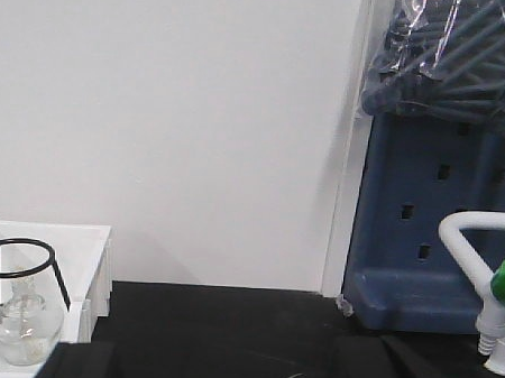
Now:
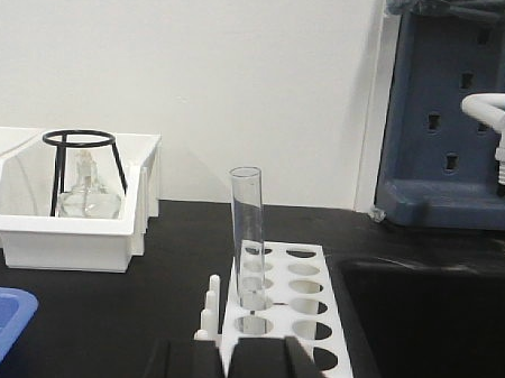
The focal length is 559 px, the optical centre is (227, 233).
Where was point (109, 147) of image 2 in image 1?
[49, 269]
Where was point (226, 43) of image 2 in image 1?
[183, 122]
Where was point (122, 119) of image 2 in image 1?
[70, 198]
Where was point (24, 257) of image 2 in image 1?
out of view
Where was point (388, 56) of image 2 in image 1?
[361, 143]
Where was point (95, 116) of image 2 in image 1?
[38, 194]
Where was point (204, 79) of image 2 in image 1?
[160, 159]
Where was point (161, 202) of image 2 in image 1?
[114, 285]
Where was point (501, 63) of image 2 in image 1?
[481, 156]
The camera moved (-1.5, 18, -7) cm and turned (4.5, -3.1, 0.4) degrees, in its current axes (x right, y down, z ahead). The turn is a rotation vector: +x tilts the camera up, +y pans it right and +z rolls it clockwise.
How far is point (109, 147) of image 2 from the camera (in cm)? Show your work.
Same point in image 1: (49, 269)
Lens distortion: small
Without the rotation = (49, 269) rotated by (-4.5, 3.1, -0.4) degrees = (81, 314)
Parallax in y = 314 − 147 = 167 px
Pixels from centre = 314 − 233 = 81 px
Depth = (focal length × move down − pixels from centre × move ahead) ÷ parallax = (559 × 18 − 81 × (-7)) ÷ 167 = (10062 − (-567)) ÷ 167 = 10629 ÷ 167 = 63.6 cm
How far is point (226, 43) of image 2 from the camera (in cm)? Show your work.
Same point in image 1: (183, 122)
Lens distortion: small
Without the rotation = (183, 122) rotated by (-4.5, 3.1, -0.4) degrees = (213, 167)
Parallax in y = 167 − 43 = 124 px
Pixels from centre = 167 − 233 = -66 px
Depth = (focal length × move down − pixels from centre × move ahead) ÷ parallax = (559 × 18 − (-66) × (-7)) ÷ 124 = (10062 − 462) ÷ 124 = 9600 ÷ 124 = 77.4 cm
